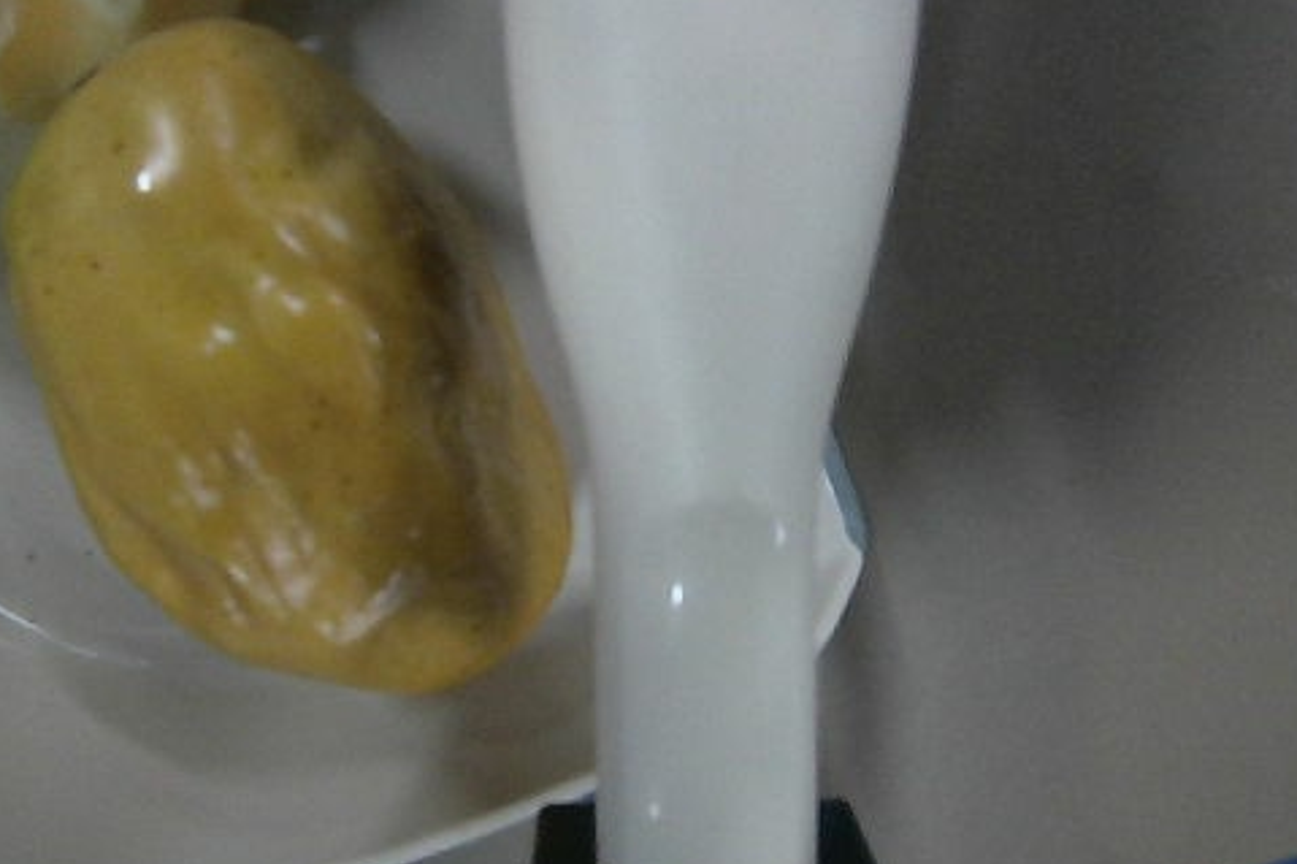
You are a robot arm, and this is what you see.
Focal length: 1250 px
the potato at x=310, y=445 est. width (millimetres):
64
